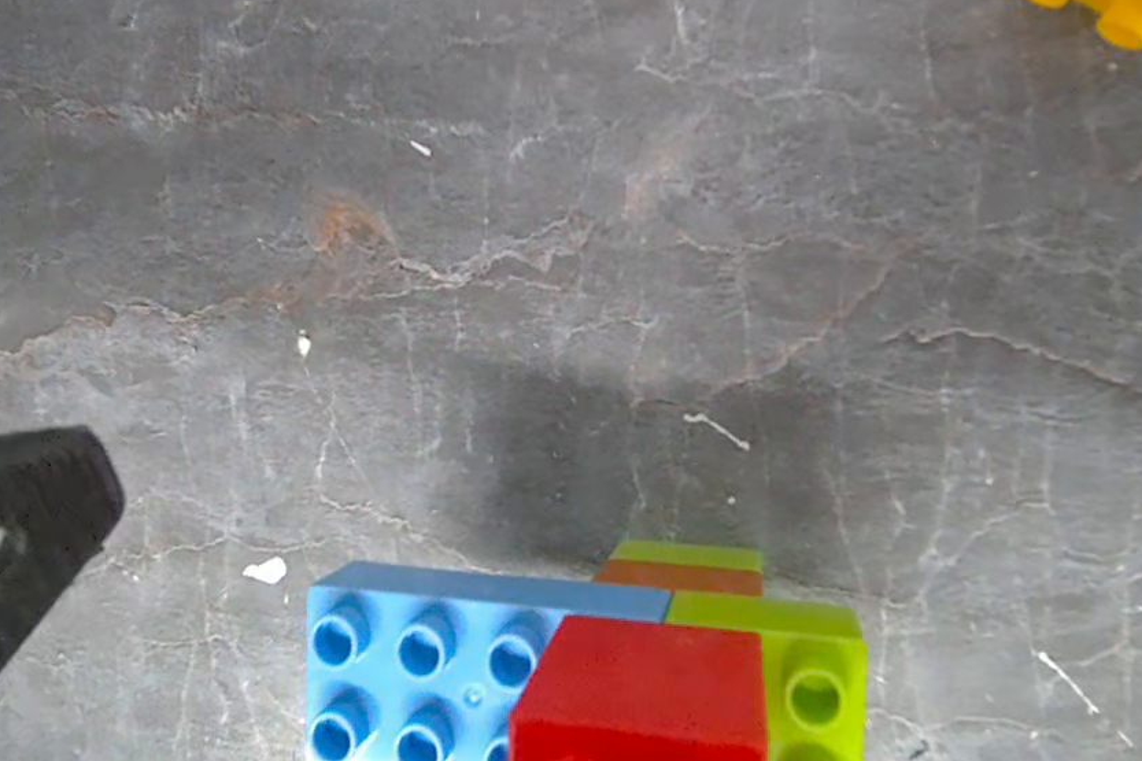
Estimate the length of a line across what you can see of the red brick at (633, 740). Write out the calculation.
Physical span ≈ 3.2 cm
Edge pixels: (510, 730), (768, 753)
Span in the image = √((768 - 510)² + (753 - 730)²) = 259 px
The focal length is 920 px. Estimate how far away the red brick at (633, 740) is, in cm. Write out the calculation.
Distance from the camera = focal length × physical span / span in the image = 920 × 3.2 / 259 = 11.4 cm
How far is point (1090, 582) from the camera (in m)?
0.186
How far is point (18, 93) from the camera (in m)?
0.243
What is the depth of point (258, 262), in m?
0.228
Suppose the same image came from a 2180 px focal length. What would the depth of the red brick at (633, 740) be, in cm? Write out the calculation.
Distance from the camera = focal length × physical span / span in the image = 2180 × 3.2 / 259 = 26.9 cm
